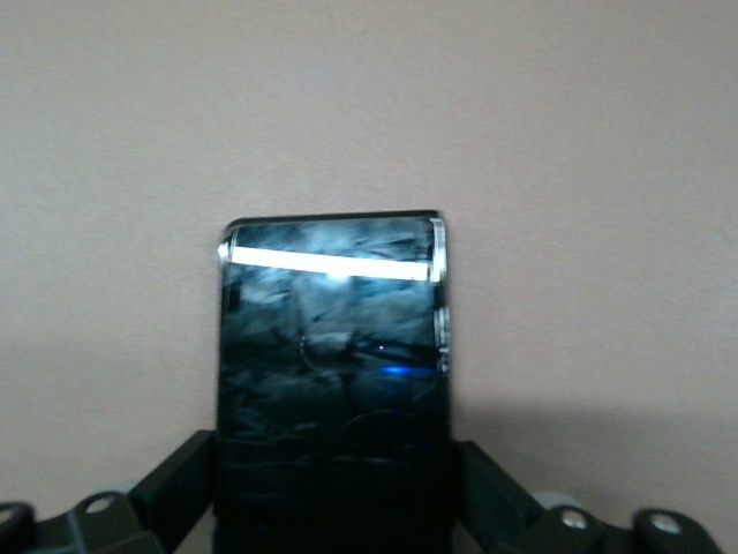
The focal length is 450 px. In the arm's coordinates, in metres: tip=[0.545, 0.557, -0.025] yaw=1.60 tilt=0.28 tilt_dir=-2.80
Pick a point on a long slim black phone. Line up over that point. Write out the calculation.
Long slim black phone: at (333, 336)
Spot straight below the gripper: (342, 441)
Gap right in the picture ≈ 0.003 m
Gap up in the picture ≈ 0.038 m
Picture right, in the arm's axes = (cos(yaw), sin(yaw)) = (cos(1.60), sin(1.60)) = (-0.029, 1.000)
Picture up, in the arm's axes = (-sin(yaw), cos(yaw)) = (-1.000, -0.029)
Move = gap right × picture right + gap up × picture up = 0.003 × (-0.029, 1.000) + 0.038 × (-1.000, -0.029) = (-0.038, 0.002) m
Goal = tip + move = (0.545, 0.557) + (-0.038, 0.002) = (0.507, 0.559) m
Distance to move = √((-0.038)² + 0.002²) = 0.038 m
Lined up before moving (within 0.02 m)? 0.038 ≥ 0.02, so no
